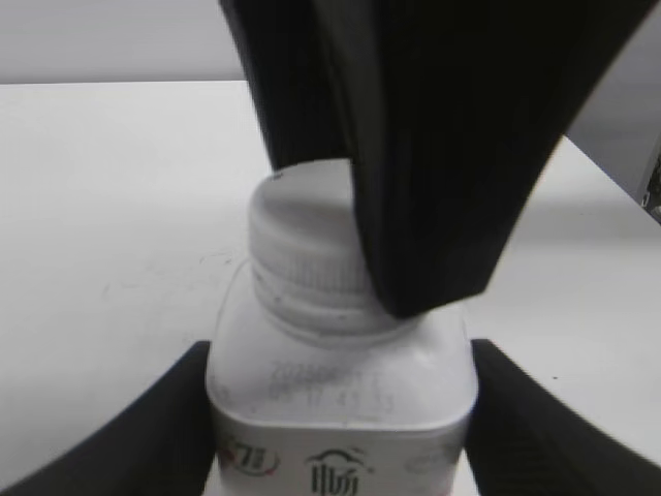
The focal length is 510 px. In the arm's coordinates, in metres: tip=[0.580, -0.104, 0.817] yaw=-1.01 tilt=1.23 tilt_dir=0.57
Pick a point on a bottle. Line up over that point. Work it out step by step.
Bottle: at (341, 403)
Spot straight below the gripper: (342, 381)
Error right in the image: about 0.000 m
Error up in the image: about -0.017 m
Image right, in the arm's axes = (cos(yaw), sin(yaw)) = (cos(-1.01), sin(-1.01)) = (0.532, -0.847)
Image up, in the arm's axes = (-sin(yaw), cos(yaw)) = (0.847, 0.532)
Move = error right * image right + error up * image up = 0.000 * (0.532, -0.847) + (-0.017) * (0.847, 0.532) = (-0.014, -0.009) m
Target = tip + move = (0.580, -0.104) + (-0.014, -0.009) = (0.566, -0.113) m
Length of the move = sqrt((-0.014)^2 + (-0.009)^2) = 0.017 m
Lined up before the move (within 0.02 m)? 0.017 < 0.02, so yes
